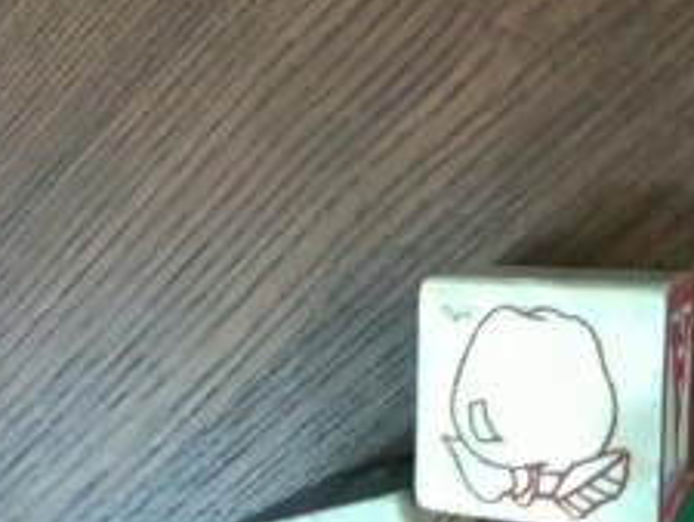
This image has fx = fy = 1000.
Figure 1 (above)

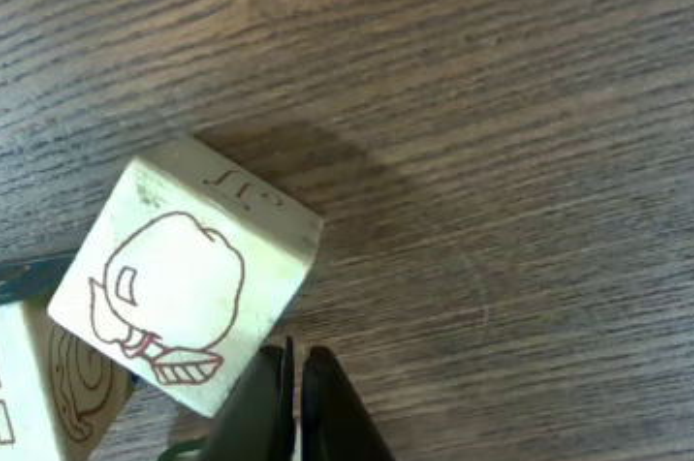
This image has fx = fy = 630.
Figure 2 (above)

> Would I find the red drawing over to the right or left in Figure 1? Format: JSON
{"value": "right"}
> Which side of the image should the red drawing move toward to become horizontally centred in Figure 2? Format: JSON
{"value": "right"}
